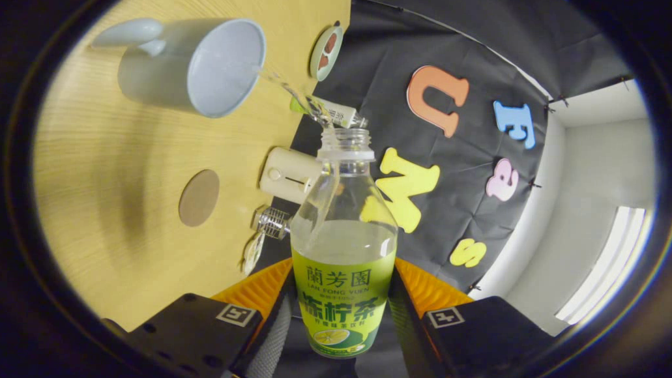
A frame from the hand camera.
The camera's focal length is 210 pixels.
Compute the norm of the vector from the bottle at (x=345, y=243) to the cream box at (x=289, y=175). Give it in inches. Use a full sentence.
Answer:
In the real scene, the bottle at (x=345, y=243) and the cream box at (x=289, y=175) are separated by 16.9 inches, point to point.
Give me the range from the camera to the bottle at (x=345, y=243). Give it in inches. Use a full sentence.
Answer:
The depth of the bottle at (x=345, y=243) is 3.9 inches.
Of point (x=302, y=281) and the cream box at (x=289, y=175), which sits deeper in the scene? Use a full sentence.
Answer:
Of point (x=302, y=281) and the cream box at (x=289, y=175), the more distant from the viewpoint is the cream box at (x=289, y=175).
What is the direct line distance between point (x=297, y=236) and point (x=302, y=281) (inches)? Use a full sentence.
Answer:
The distance separating point (x=297, y=236) and point (x=302, y=281) is roughly 1.2 inches.
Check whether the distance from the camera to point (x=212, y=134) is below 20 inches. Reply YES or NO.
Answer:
YES
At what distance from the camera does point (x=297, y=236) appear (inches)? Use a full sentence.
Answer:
The z-distance from the camera to point (x=297, y=236) is 4.2 inches.
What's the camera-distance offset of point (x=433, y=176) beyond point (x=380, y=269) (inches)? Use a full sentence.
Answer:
The difference in camera distance, point (x=433, y=176) minus point (x=380, y=269), is 29.5 inches.
